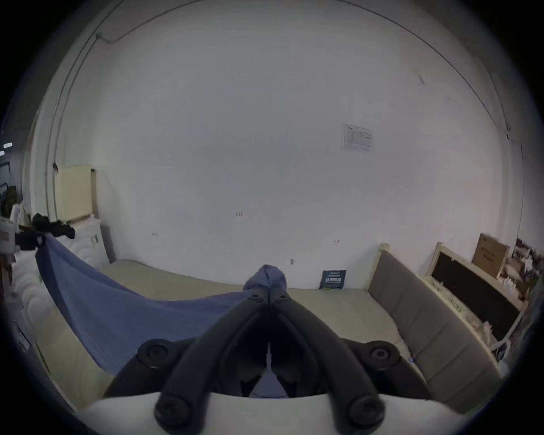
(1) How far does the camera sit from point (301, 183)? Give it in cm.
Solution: Roughly 86.4 cm from the viewpoint.
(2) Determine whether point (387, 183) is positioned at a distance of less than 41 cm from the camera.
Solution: No.
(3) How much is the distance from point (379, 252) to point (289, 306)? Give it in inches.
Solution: About 43.6 in, straight-line.
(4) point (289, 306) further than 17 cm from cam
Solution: No.
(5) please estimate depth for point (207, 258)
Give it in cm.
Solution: It's roughly 98.0 cm from the lens.
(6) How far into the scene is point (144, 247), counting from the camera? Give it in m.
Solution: It's about 0.988 m away.
